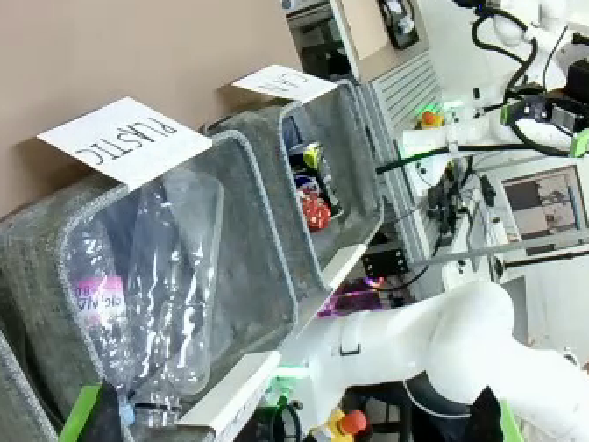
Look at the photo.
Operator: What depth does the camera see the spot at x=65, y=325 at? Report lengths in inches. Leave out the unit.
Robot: 15.6
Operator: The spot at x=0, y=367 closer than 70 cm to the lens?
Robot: yep
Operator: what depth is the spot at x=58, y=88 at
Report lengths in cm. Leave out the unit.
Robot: 54.1
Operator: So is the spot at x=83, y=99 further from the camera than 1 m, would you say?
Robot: nope
